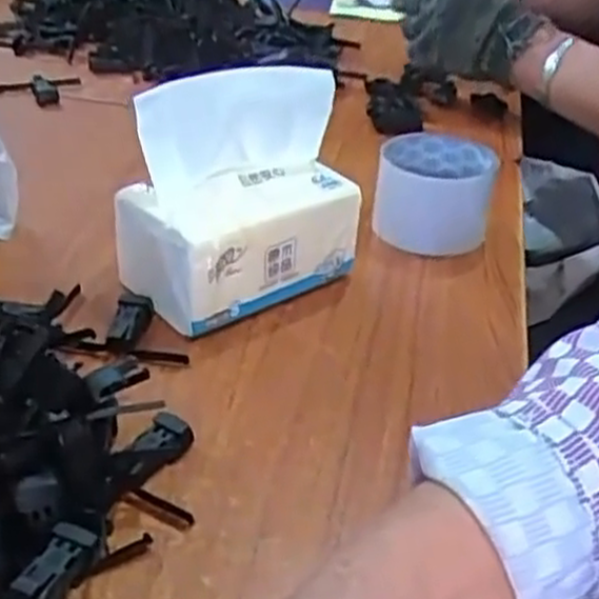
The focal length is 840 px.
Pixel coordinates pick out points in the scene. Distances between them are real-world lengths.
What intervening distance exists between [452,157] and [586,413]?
362mm

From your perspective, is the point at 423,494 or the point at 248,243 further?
the point at 248,243

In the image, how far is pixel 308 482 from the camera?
0.42 m

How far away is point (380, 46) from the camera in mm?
1020

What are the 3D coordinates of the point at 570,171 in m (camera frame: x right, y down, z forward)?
(0.307, -0.146, 0.972)

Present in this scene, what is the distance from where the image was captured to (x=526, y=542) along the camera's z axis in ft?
0.91

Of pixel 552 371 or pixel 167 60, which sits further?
pixel 167 60

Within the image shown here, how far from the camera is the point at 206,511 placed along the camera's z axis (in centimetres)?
39.1

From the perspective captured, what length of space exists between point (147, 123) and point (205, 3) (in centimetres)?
49.2

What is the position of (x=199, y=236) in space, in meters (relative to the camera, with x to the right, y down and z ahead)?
(-0.056, -0.036, 0.471)

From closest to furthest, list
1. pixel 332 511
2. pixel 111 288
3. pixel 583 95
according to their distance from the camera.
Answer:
pixel 332 511
pixel 111 288
pixel 583 95

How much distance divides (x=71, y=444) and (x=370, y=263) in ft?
0.94

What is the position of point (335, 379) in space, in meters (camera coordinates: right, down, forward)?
(0.020, 0.046, 0.485)

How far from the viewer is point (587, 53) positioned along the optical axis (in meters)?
0.75

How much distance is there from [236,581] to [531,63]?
57.7 cm

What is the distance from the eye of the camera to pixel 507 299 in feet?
1.82

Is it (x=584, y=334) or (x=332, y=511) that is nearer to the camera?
(x=584, y=334)

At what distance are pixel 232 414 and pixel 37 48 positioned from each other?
25.39 inches

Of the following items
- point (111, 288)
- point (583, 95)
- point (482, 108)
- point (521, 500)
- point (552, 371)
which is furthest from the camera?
point (482, 108)

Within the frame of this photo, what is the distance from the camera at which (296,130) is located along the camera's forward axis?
1.731 feet

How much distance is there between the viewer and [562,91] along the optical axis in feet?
2.52

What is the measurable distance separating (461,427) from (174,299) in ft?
0.78

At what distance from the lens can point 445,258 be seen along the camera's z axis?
1.982ft
